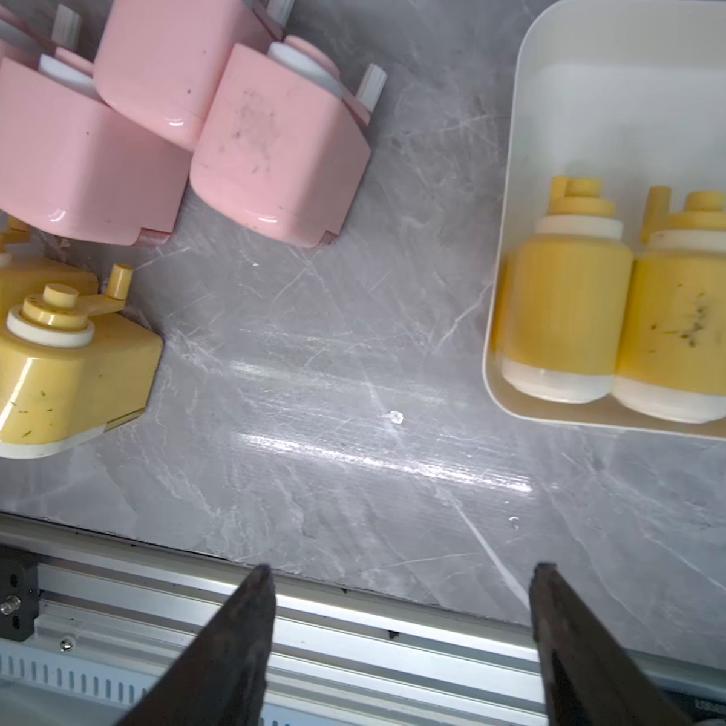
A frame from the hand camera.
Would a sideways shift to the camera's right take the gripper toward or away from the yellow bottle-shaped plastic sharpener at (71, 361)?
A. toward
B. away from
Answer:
B. away from
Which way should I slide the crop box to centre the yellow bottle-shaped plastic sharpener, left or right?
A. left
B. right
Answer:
A. left
